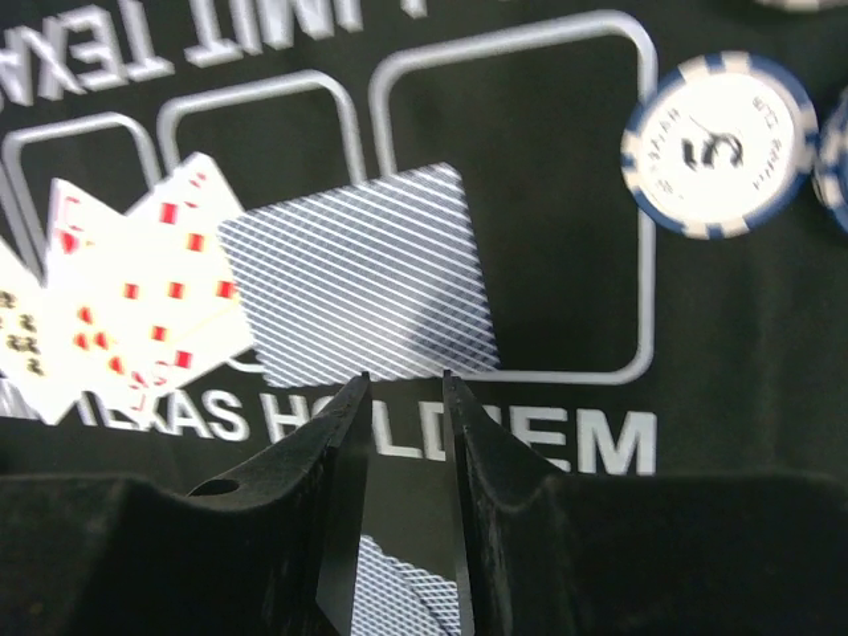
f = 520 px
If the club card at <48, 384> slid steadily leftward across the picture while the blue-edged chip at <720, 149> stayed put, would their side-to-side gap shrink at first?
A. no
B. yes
A.
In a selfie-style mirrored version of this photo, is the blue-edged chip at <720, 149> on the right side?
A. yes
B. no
B.
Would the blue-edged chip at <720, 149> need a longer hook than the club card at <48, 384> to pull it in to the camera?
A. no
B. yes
A.
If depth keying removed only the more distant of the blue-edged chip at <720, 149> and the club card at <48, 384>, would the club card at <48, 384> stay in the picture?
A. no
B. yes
A.
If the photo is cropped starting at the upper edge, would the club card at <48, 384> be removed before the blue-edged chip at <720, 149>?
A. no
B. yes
A.
